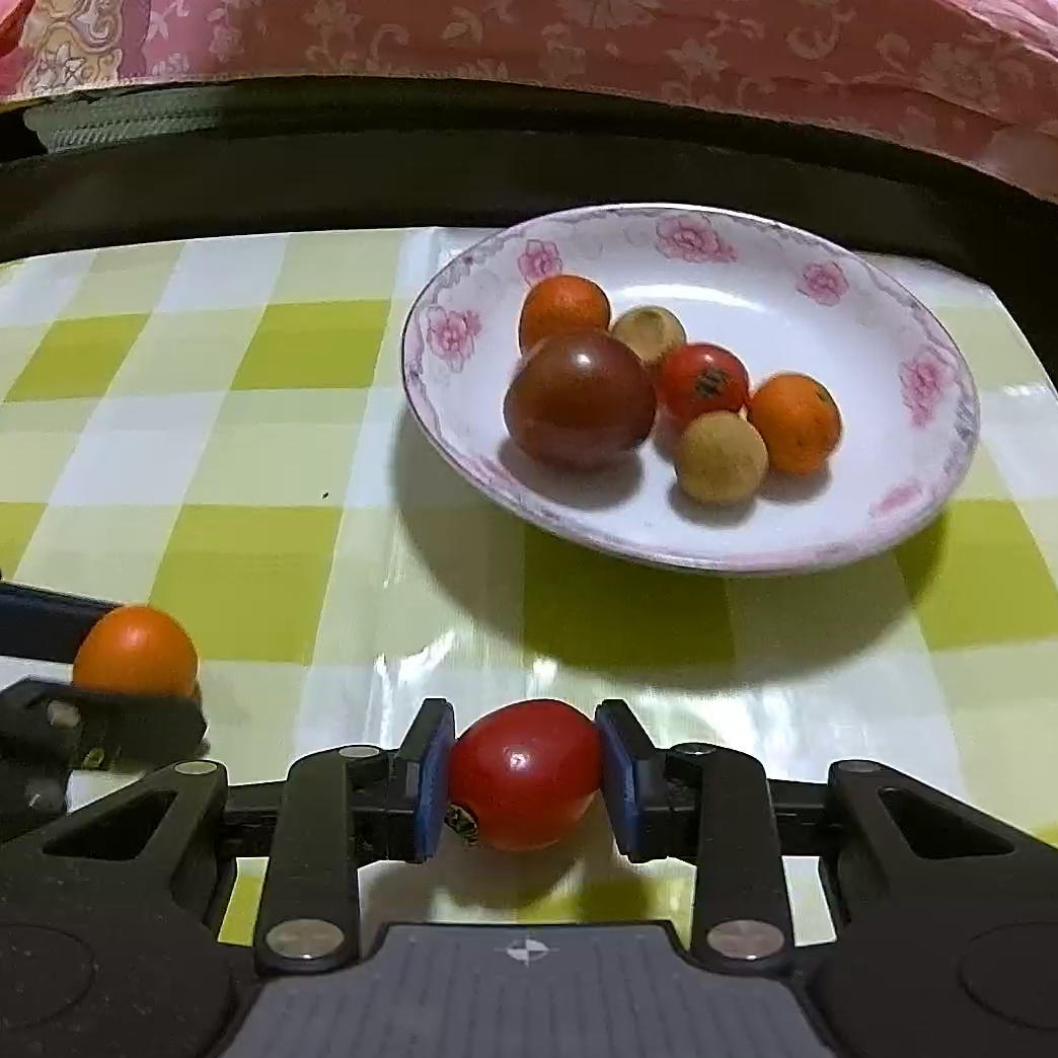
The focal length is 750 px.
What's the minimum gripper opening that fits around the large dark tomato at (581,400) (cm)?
Roughly 4.2 centimeters.
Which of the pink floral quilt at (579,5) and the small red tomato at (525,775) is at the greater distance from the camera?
My answer is the pink floral quilt.
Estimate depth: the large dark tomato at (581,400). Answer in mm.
198 millimeters, roughly.
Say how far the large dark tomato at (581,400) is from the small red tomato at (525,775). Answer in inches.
I'd say 4.3 inches.
